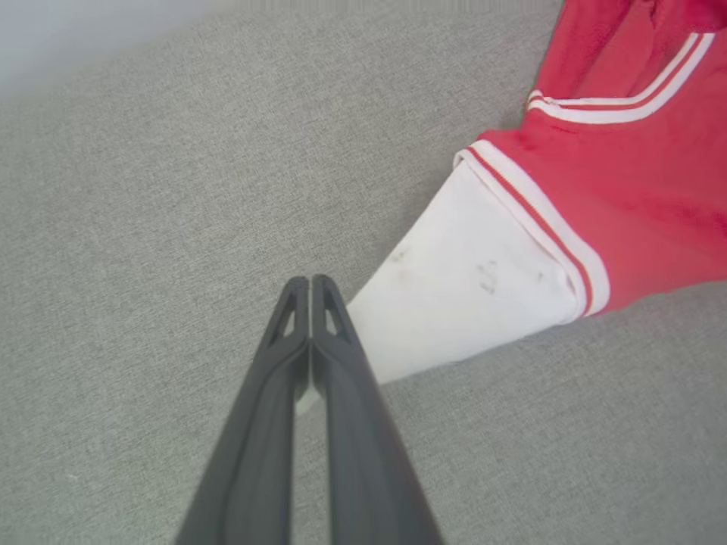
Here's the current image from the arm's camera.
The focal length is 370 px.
> How far back from the lens is the surface at (x=574, y=161) (centimetres)? A rough figure will do.
21 centimetres
> How far back from the lens is the surface at (x=105, y=173) (centimetres)? A rough figure will do.
23 centimetres
> How far back from the lens is the surface at (x=647, y=55) (centimetres)? A rough figure will do.
24 centimetres
> How far back from the lens is the surface at (x=374, y=166) (centimetres)? A rough figure will do.
23 centimetres
> How far back from the lens is the surface at (x=719, y=303) (centimetres)? A rough figure will do.
23 centimetres
> How far back from the lens is the surface at (x=332, y=96) (centimetres)? A rough figure will do.
25 centimetres
